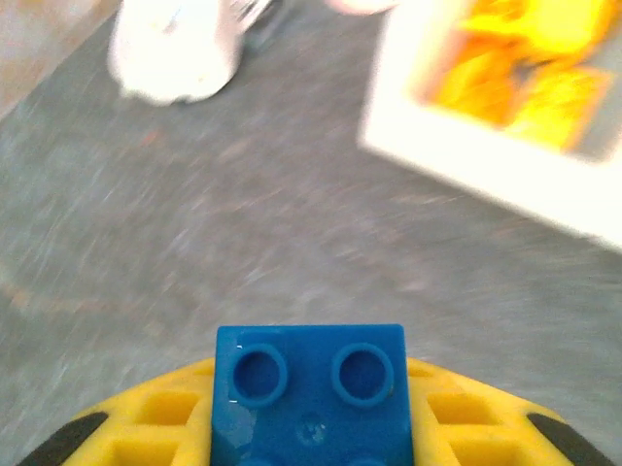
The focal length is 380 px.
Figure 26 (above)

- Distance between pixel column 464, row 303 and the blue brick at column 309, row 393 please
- about 15.3 cm
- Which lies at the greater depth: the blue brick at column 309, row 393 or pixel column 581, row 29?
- pixel column 581, row 29
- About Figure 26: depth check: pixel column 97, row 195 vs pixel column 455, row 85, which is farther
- pixel column 97, row 195
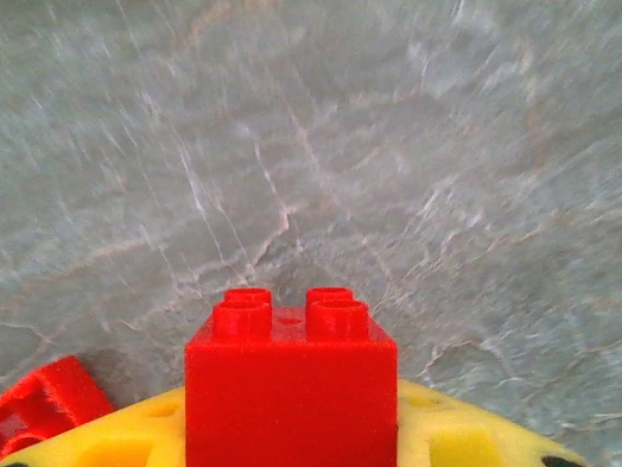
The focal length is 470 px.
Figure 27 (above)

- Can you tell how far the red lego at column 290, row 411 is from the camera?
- about 6.8 cm
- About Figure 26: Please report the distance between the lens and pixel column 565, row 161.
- about 16.1 cm
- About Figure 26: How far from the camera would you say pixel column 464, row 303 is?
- about 19.3 cm
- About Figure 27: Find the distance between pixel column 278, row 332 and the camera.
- about 7.7 cm
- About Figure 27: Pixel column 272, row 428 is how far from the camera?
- about 6.8 cm
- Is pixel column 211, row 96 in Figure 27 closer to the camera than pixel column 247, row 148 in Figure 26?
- yes
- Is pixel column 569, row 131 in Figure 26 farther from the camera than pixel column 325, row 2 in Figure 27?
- yes
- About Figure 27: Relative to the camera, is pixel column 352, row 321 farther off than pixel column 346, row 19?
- no
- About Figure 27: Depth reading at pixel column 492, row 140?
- about 14.4 cm
